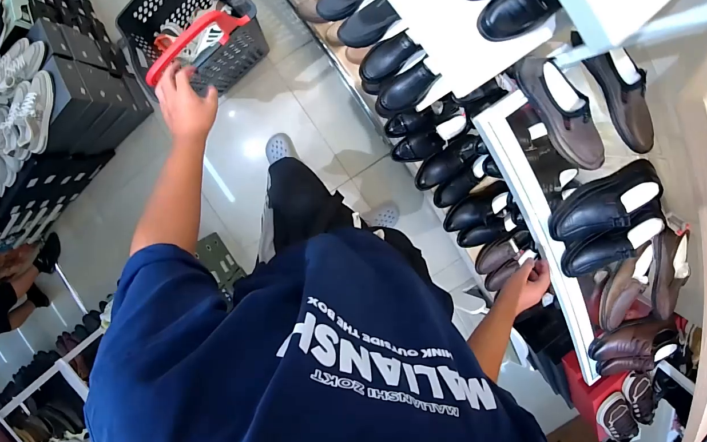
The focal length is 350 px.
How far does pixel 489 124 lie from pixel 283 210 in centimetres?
45.1

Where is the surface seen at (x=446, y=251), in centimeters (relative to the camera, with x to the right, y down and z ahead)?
(41.0, 13.9, 150.3)

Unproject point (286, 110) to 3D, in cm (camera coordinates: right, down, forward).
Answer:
(-28.0, -45.8, 139.3)

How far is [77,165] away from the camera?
3.907 feet

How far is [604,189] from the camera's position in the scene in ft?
1.843

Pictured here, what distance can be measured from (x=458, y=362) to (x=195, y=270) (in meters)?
0.314

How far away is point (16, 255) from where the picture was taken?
3.981ft

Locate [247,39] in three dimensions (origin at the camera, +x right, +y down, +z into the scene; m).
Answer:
(-0.339, -0.584, 0.988)

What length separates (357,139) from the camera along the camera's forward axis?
4.700 feet

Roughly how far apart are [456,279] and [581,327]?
0.822m

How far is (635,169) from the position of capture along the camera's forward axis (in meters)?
0.533

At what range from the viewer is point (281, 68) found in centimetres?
135.0

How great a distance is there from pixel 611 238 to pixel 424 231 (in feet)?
3.111

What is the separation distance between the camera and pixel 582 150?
23.01 inches

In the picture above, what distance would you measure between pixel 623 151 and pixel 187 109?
858mm

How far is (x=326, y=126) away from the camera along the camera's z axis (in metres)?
1.395

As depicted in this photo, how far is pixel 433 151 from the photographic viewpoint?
43.22 inches
